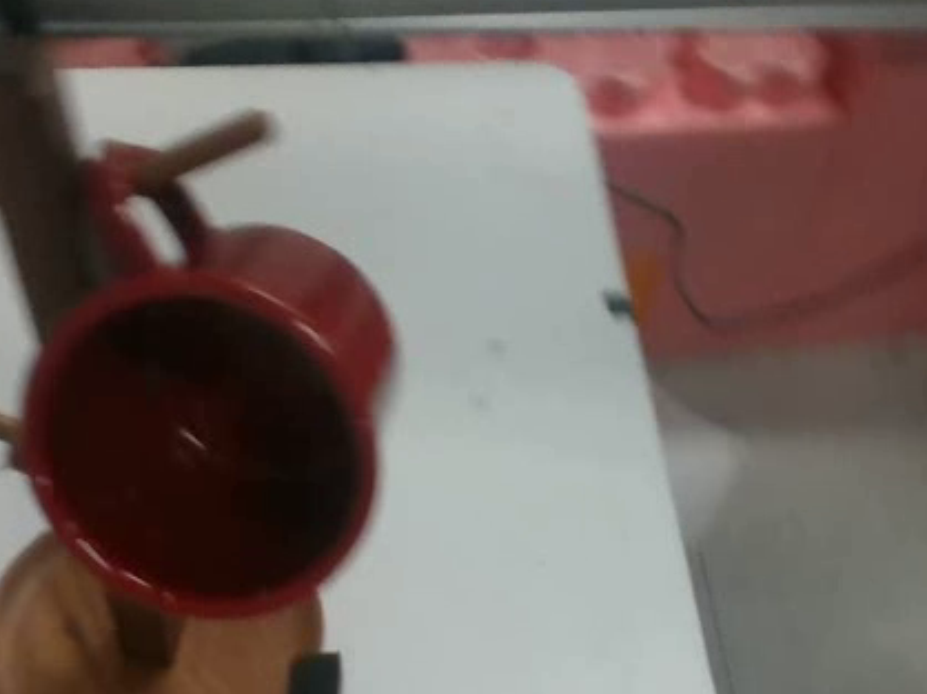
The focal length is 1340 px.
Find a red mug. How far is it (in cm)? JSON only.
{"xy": [198, 451], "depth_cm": 43.2}
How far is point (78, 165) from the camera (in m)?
0.359
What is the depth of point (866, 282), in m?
1.440
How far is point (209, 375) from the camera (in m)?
0.426
